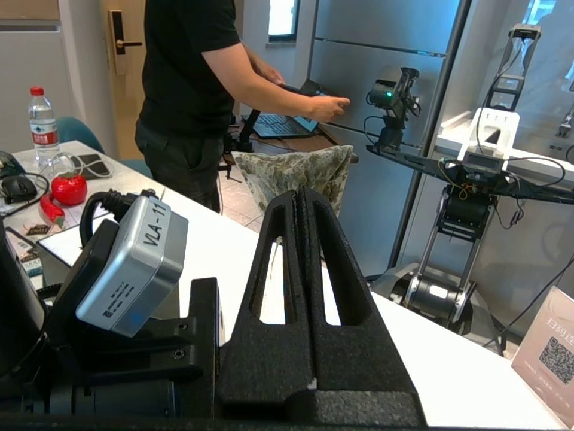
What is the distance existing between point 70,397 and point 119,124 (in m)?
2.467

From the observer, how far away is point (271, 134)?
1.603m

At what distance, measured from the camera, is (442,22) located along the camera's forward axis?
1.508 m

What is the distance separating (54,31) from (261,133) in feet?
4.294

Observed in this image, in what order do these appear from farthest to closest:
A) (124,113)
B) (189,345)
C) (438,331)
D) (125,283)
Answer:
(124,113) > (438,331) > (189,345) > (125,283)

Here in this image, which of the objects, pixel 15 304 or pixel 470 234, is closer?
pixel 15 304

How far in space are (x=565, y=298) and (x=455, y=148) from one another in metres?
1.271

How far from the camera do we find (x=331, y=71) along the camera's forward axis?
6.011ft

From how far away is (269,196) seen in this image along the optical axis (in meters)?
0.136

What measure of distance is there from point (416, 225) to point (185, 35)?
1378 millimetres

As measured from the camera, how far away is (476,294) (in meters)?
1.705

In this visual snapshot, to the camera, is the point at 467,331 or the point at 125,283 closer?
the point at 125,283

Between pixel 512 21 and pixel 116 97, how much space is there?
7.006ft

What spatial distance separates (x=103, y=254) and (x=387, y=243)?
1.965 m

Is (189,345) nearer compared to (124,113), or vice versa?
(189,345)

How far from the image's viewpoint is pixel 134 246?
0.149 m

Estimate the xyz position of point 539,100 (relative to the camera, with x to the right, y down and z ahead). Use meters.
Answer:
(1.165, -0.531, 1.857)

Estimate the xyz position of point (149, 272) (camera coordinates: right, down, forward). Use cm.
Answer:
(-5.6, 2.3, 15.3)

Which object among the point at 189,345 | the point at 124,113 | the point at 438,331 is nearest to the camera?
the point at 189,345

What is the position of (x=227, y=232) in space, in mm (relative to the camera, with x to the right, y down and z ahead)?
(-136, 38, 857)

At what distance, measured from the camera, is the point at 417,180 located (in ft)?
5.982

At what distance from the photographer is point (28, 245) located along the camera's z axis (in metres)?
0.698

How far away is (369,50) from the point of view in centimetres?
169.1
